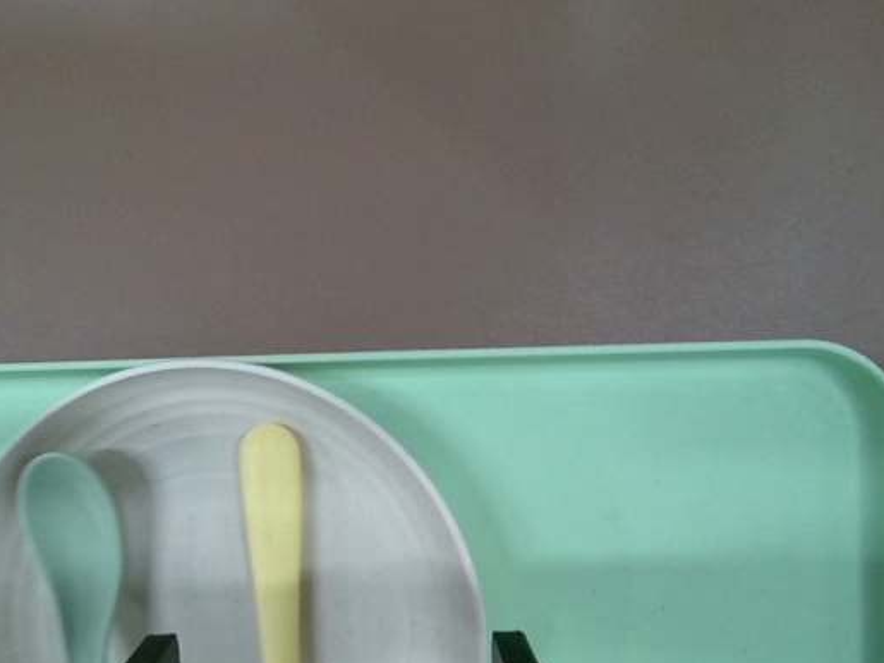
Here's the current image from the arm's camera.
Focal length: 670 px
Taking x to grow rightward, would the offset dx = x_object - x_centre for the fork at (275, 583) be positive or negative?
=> negative
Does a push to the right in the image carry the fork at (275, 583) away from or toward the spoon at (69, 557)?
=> away from
